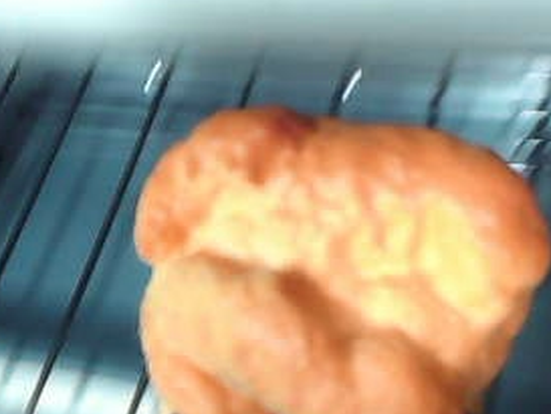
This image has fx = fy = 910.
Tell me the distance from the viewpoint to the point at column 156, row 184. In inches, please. 4 in
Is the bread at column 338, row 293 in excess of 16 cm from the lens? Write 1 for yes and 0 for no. 0
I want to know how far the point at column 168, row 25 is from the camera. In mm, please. 200 mm
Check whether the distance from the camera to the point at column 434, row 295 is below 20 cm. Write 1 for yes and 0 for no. 1
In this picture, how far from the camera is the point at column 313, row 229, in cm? 10 cm
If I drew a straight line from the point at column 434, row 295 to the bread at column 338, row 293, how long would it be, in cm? 1 cm
